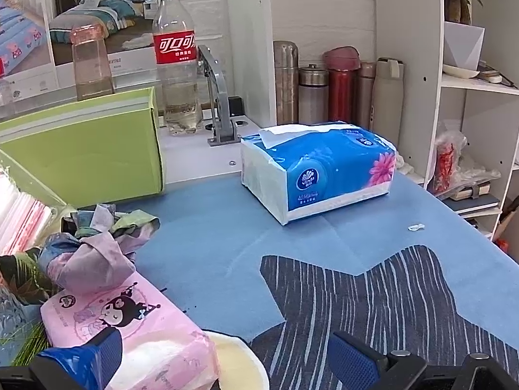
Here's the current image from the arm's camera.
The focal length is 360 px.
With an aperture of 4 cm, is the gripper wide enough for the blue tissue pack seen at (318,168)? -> No
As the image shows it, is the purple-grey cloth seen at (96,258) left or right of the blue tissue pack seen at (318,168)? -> Left
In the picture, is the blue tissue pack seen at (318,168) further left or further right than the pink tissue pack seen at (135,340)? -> Right
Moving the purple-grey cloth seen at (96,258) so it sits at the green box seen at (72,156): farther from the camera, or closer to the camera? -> Farther
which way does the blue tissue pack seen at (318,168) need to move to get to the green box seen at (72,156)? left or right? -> Left
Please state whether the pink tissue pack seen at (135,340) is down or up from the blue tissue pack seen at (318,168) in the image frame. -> Down
